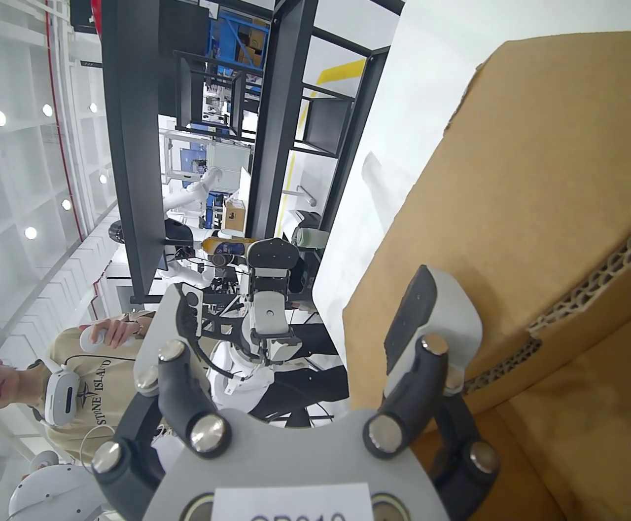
Which lies at a shorter distance from the camera: pixel (209, 408) or pixel (122, 105)? Pixel (209, 408).
Is pixel (297, 385) out past 40 cm from the camera? Yes.
Let me check the distance from pixel (122, 105) to pixel (287, 111). Around 32.0 cm.
Between pixel (209, 408) and pixel (440, 85), what's the distance? Around 39.3 cm.
dist pixel (131, 422) to pixel (297, 385)? Around 92.2 cm.
Compared with pixel (287, 111), is pixel (440, 85) closer to the camera? Yes.
Find the depth of pixel (131, 422). Around 7.2 cm.
